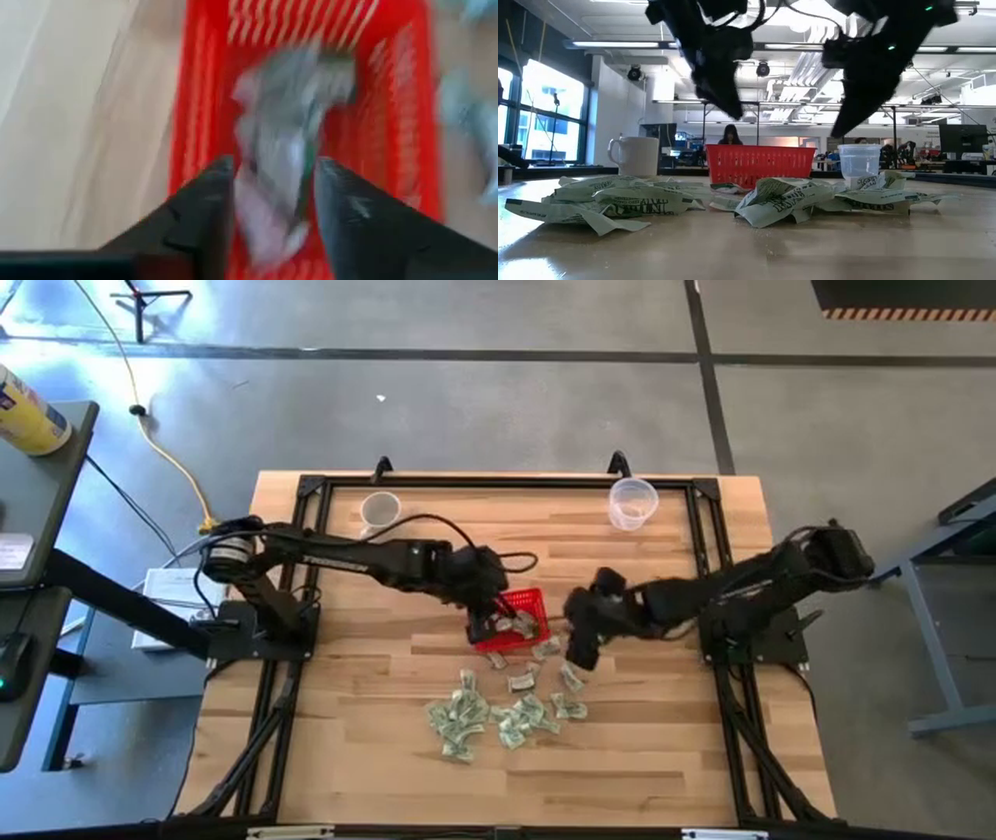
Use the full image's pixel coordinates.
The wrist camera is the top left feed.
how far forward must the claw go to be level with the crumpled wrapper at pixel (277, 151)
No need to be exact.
approximately 9 cm
